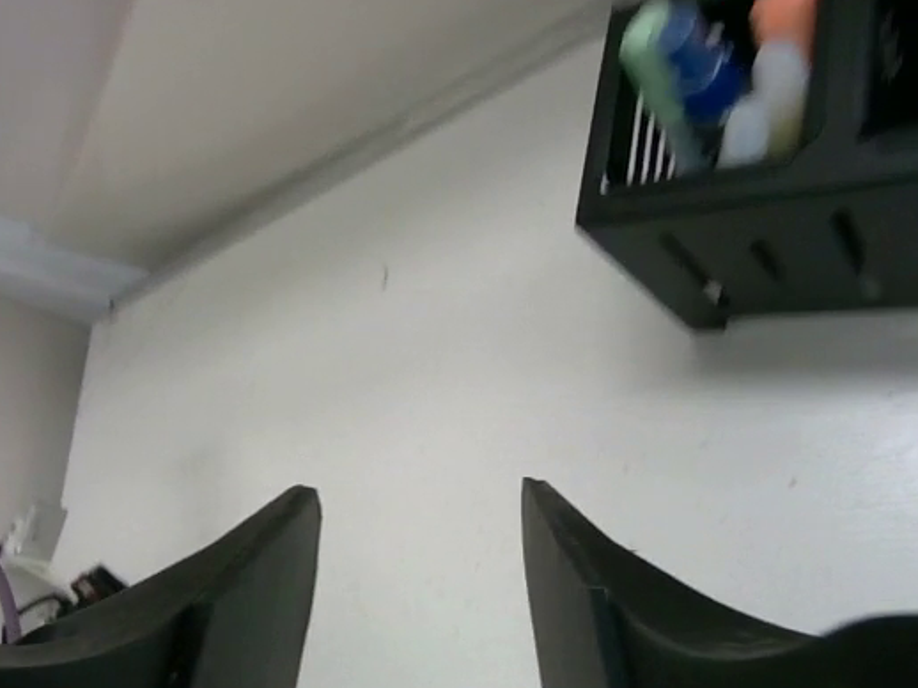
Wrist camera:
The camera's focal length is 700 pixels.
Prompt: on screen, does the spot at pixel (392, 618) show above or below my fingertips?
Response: below

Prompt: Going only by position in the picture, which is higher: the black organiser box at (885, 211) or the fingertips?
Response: the black organiser box at (885, 211)

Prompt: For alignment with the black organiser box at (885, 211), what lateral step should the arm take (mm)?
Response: 150 mm right

